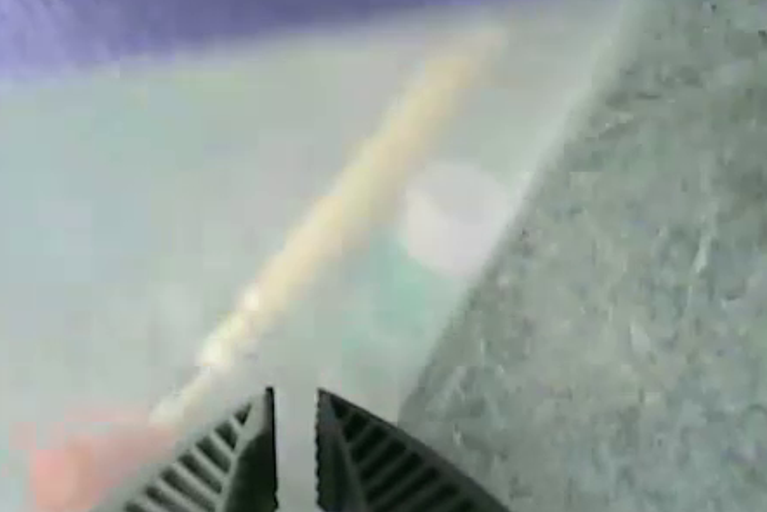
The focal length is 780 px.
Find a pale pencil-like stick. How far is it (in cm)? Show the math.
Pixel: (344, 214)
Opposite edges: (308, 213), (349, 245)
Apparent size = sqrt((349 - 308)**2 + (245 - 213)**2) = 52 px
Actual size ~ 2.1 cm
Distance from the camera = focal length * actual size / apparent size = 780 * 2.1 / 52 = 31.5 cm
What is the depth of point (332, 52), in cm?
33.9
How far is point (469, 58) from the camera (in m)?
0.34
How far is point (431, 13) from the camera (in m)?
0.35
